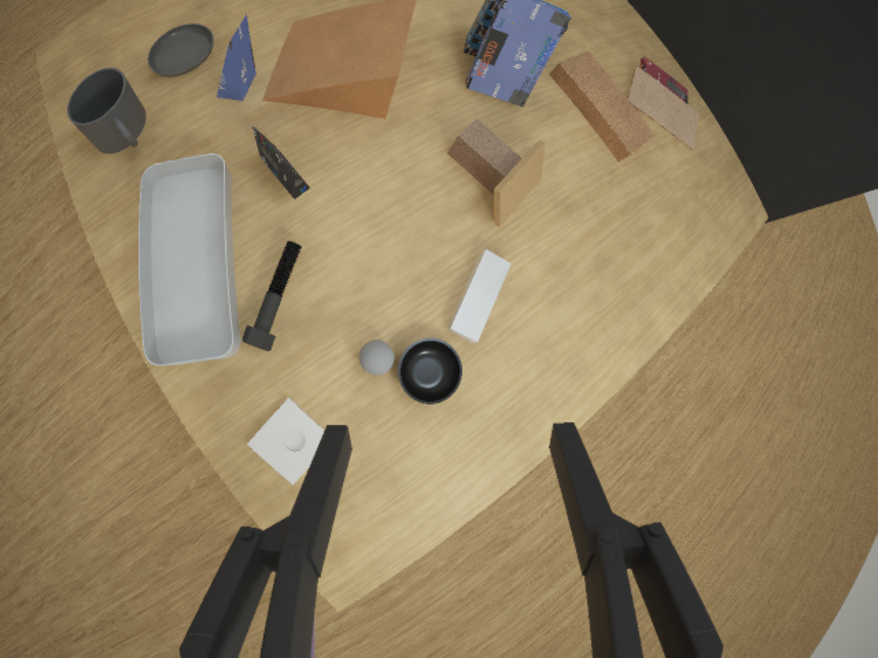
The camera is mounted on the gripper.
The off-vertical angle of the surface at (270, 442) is 90 deg.
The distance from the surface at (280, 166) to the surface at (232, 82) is 0.157 metres.
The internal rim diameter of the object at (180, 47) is 0.098 metres.
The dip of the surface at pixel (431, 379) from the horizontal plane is 1 deg.
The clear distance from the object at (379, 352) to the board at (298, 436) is 0.083 metres.
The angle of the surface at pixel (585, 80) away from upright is 89 deg.
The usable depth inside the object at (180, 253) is 0.037 metres.
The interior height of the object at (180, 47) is 0.013 metres.
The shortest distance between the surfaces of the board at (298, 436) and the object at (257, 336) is 0.057 metres.
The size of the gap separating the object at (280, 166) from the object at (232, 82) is 0.092 metres.
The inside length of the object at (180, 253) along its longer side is 0.236 metres.
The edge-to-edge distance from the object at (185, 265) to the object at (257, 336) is 0.005 metres.
